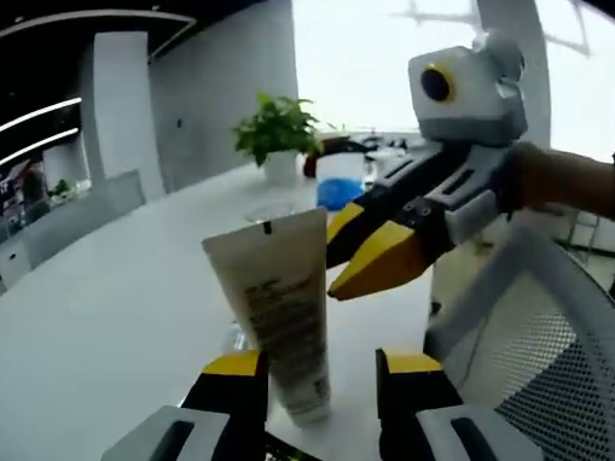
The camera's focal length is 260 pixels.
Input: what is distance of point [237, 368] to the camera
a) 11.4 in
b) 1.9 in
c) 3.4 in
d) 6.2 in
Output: c
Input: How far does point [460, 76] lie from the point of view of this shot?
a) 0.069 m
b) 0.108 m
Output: b
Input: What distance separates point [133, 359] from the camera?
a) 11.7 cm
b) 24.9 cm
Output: b
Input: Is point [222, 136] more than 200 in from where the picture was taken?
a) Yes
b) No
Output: b
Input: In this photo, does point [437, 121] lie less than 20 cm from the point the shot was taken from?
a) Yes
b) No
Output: a
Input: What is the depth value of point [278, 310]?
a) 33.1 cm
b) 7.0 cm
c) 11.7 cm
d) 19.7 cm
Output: c
